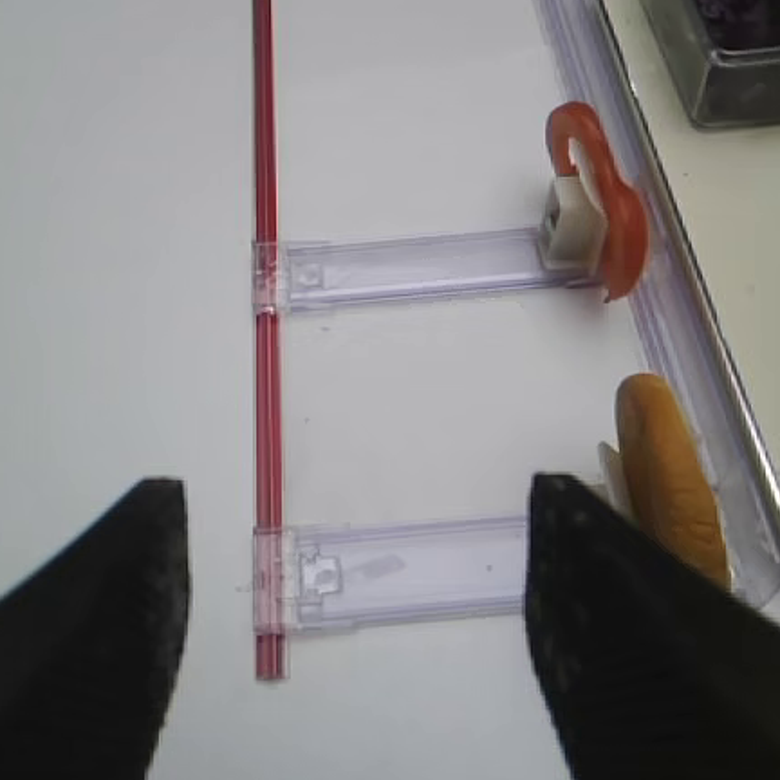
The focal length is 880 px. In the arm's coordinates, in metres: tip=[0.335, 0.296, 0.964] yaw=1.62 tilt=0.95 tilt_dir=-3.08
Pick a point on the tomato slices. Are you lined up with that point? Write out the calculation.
Tomato slices: at (625, 246)
Where the gripper would land if it went straight down: (365, 760)
Gap right in the picture ~ 0.106 m
Gap up in the picture ~ 0.174 m
Picture right, in the arm's axes = (cos(yaw), sin(yaw)) = (cos(1.62), sin(1.62)) = (-0.049, 0.999)
Picture up, in the arm's axes = (-sin(yaw), cos(yaw)) = (-0.999, -0.049)
Move = gap right * picture right + gap up * picture up = 0.106 * (-0.049, 0.999) + 0.174 * (-0.999, -0.049) = (-0.179, 0.097) m
New position = tip + move = (0.335, 0.296) + (-0.179, 0.097) = (0.156, 0.393) m
Distance to move = sqrt((-0.179)**2 + 0.097**2) = 0.204 m
Lined up (within 0.02 m)? 0.204 >= 0.02, so no
